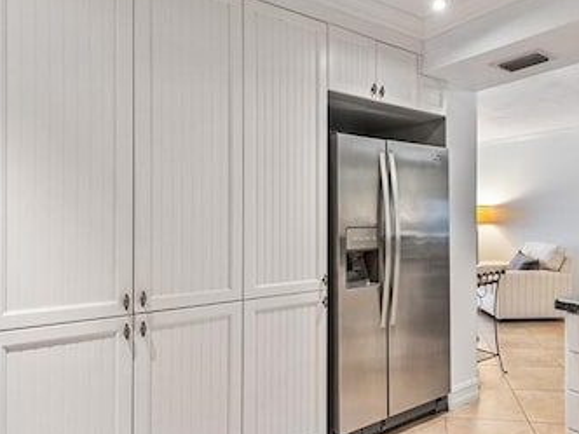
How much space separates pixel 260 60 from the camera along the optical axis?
7.39 ft

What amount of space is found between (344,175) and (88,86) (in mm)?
1188

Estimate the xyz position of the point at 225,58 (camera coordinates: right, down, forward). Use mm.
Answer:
(-252, -700, 2171)

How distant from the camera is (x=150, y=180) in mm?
2011

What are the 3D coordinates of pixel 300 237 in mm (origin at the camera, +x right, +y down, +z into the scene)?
(80, 102, 2387)

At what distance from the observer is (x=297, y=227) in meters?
2.37

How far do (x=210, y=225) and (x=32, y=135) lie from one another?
69 cm

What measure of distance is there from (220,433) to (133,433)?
362mm

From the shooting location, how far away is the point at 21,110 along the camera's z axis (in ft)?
5.94

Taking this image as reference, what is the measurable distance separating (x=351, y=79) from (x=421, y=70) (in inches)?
21.4

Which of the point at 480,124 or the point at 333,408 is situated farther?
the point at 480,124

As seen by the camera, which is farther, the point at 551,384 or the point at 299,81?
the point at 551,384

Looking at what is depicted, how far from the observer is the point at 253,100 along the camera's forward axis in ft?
7.33

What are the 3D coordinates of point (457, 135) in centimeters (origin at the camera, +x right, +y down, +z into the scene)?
(114, -55, 299)

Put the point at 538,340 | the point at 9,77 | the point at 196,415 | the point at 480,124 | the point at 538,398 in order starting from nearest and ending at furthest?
the point at 9,77
the point at 196,415
the point at 538,398
the point at 538,340
the point at 480,124

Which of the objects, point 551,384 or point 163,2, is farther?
point 551,384

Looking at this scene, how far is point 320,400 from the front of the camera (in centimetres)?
245

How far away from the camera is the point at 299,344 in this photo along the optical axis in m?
2.38

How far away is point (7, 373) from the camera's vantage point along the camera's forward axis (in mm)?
1808

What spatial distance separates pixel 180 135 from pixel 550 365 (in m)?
3.56

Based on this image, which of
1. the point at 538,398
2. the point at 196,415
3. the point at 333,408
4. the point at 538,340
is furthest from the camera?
the point at 538,340

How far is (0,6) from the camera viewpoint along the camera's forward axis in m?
1.78

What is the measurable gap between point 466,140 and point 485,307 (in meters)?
3.33
